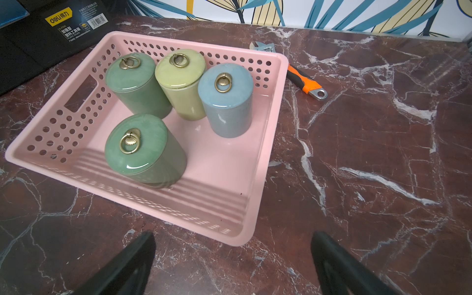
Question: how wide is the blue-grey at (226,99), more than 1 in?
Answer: yes

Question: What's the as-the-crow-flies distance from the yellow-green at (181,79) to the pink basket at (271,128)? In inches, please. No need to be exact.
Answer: 6

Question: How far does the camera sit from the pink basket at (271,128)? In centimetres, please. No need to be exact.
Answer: 21

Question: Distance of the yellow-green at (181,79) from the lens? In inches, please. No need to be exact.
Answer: 9

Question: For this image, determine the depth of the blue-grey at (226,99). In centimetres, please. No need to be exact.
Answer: 22

